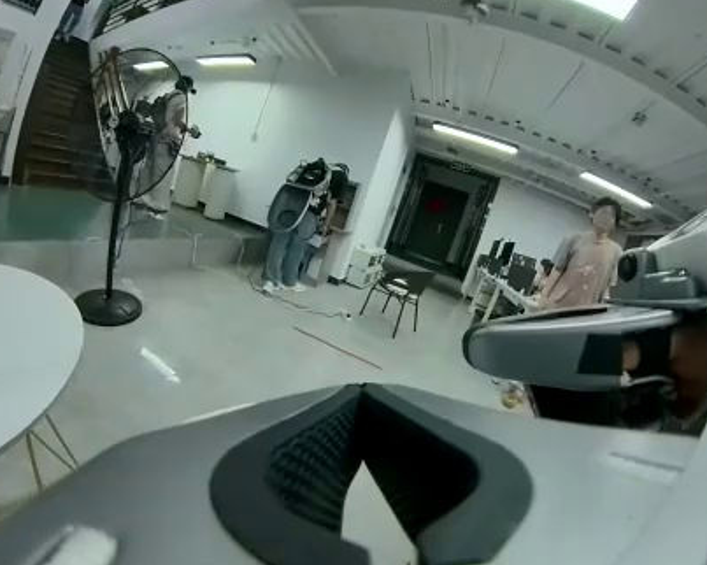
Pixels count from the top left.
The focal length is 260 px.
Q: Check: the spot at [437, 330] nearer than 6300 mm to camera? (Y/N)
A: Y
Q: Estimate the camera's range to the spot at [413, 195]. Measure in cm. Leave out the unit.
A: 460.7
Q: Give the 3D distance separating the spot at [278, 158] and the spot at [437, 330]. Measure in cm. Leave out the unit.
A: 301.2
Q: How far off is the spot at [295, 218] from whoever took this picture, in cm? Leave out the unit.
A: 224.4
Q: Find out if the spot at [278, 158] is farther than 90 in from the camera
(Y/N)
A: Y
